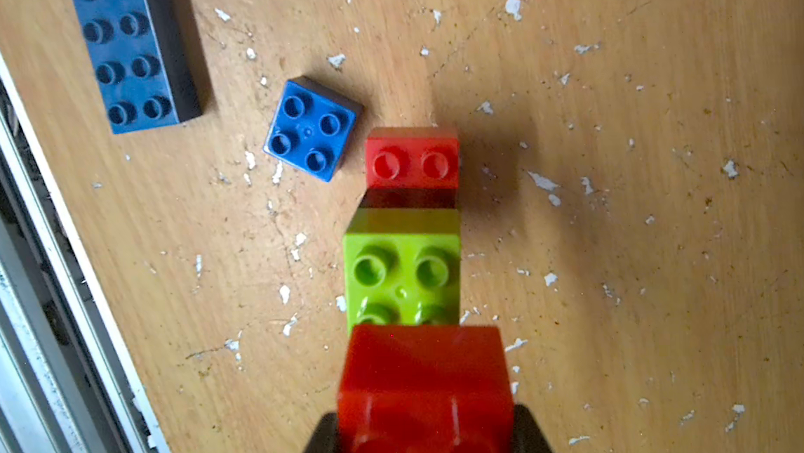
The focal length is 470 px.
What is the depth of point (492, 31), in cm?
19.9
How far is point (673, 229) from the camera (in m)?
0.215
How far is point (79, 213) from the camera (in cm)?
23.6
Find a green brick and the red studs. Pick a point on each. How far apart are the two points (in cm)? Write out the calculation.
Green brick: pixel (402, 260), depth: about 12.3 cm
Red studs: pixel (412, 164), depth: about 15.5 cm
Offset in the image plane: about 2.4 cm
Depth offset = 15.5 - 12.3 = 3.2 cm
Total distance = sqrt(offset in the image plane^2 + depth offset^2) = sqrt(2.4^2 + 3.2^2) = 4.0 cm
